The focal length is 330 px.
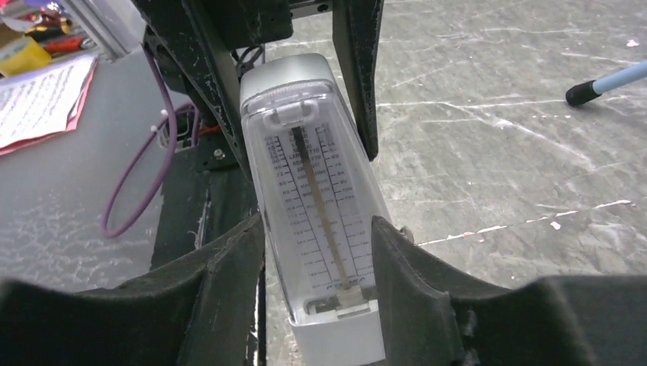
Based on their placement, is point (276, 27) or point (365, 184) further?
point (276, 27)

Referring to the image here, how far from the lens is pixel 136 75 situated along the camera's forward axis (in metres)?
0.57

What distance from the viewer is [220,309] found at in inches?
3.57

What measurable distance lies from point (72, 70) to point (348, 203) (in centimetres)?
72.9

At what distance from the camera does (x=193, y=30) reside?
0.13 meters

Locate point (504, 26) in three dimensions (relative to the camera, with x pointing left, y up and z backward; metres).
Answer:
(-0.231, 0.205, -0.433)

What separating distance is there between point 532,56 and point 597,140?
0.14m

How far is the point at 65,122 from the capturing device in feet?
1.74

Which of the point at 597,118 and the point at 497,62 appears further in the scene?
the point at 497,62

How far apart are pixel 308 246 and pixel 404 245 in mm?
60

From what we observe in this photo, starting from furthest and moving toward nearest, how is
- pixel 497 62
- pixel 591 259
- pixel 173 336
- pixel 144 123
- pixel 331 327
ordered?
pixel 144 123
pixel 497 62
pixel 591 259
pixel 331 327
pixel 173 336

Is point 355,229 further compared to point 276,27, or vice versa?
point 276,27

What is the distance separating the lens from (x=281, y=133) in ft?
0.41

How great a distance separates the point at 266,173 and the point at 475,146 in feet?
0.88

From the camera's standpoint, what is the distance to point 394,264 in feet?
0.31

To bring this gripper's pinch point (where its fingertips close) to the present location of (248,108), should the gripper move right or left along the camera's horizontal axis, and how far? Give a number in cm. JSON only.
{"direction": "left", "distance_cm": 2.5}

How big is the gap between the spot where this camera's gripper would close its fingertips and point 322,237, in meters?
0.008

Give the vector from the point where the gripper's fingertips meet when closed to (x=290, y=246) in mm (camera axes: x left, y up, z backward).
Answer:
(12, -11, -4)

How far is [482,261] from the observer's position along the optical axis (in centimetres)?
27.0

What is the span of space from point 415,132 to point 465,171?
0.07m

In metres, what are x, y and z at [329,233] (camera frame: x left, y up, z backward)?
(0.000, -0.024, -0.152)

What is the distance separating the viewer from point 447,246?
11.16 inches

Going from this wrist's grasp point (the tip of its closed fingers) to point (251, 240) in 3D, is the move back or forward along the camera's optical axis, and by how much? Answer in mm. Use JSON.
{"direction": "back", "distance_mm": 23}

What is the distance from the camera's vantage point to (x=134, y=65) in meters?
0.60

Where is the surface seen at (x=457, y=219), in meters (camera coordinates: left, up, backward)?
(-0.114, -0.034, -0.295)

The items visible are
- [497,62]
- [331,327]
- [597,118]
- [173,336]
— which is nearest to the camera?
[173,336]

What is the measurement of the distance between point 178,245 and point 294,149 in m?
0.27
